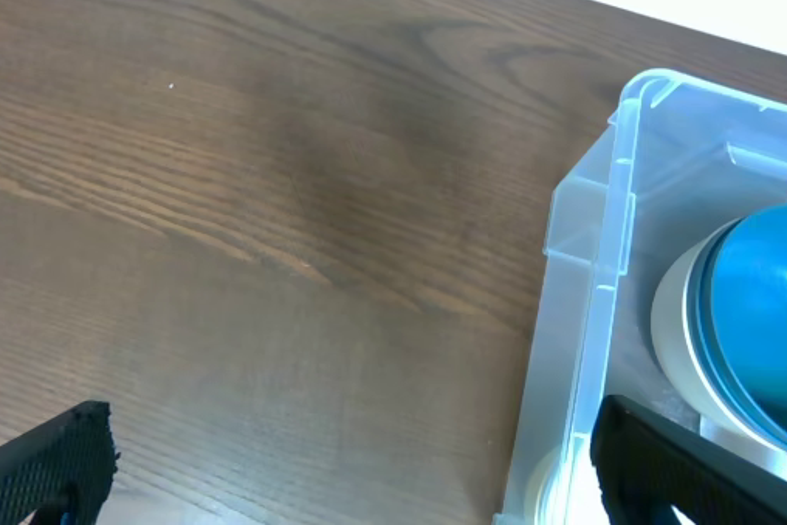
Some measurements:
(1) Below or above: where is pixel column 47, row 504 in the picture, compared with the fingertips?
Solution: below
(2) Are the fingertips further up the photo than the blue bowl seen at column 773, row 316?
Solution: no
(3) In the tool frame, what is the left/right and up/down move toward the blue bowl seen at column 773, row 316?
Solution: 33 cm to the right, 14 cm down
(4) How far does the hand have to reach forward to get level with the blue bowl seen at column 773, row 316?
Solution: 25 cm
